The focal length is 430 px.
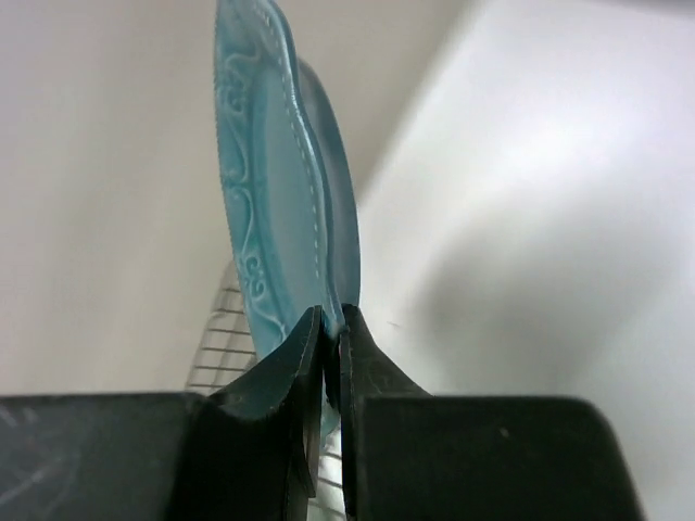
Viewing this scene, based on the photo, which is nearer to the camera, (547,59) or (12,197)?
(547,59)

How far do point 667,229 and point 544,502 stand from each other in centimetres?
28.4

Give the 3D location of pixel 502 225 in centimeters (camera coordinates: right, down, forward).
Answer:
(12.4, -3.1, 34.7)

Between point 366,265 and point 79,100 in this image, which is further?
point 366,265

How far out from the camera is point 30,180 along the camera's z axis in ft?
1.37

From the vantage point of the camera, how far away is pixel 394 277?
44.0cm

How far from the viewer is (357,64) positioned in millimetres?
432

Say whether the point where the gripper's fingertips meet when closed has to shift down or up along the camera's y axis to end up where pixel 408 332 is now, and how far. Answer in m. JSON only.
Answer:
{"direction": "down", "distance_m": 0.046}

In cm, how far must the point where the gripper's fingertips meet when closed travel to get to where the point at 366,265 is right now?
33.6

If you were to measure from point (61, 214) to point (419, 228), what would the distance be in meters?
0.37

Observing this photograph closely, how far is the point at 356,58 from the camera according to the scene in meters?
0.43

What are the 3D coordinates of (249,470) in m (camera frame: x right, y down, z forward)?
(-0.011, 0.023, 0.047)

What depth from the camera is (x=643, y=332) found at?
0.25 meters

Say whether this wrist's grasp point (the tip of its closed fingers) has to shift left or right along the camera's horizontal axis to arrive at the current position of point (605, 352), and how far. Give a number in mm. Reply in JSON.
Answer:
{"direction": "right", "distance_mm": 162}

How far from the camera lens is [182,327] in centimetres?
58.3

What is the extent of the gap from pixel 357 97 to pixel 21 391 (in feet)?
1.93

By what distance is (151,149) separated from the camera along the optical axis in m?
0.43

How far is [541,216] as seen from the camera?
320 mm

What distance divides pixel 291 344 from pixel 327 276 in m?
0.02

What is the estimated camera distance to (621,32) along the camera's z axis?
1.004 ft

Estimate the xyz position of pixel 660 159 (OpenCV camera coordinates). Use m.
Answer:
(0.193, -0.065, 0.263)

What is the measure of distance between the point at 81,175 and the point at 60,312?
0.19 meters

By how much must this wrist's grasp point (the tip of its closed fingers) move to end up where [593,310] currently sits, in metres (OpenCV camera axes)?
(0.161, 0.011, 0.123)

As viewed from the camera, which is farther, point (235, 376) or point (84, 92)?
point (235, 376)

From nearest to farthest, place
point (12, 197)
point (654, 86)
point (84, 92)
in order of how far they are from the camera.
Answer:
point (654, 86), point (84, 92), point (12, 197)

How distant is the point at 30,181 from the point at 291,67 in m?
0.42

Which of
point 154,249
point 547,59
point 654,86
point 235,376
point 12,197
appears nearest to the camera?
point 654,86
